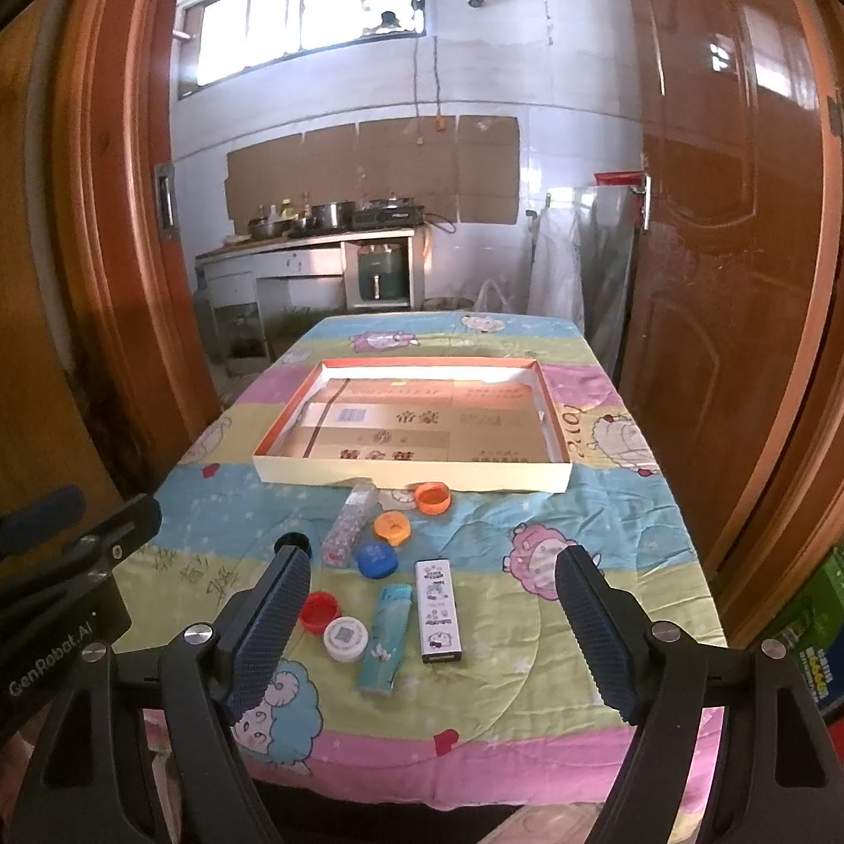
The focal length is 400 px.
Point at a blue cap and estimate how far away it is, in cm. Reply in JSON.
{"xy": [376, 558], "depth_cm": 28.4}
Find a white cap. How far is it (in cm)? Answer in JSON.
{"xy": [347, 637], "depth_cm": 23.2}
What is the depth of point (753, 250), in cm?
44.4
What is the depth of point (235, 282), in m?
1.821
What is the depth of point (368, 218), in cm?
160.2
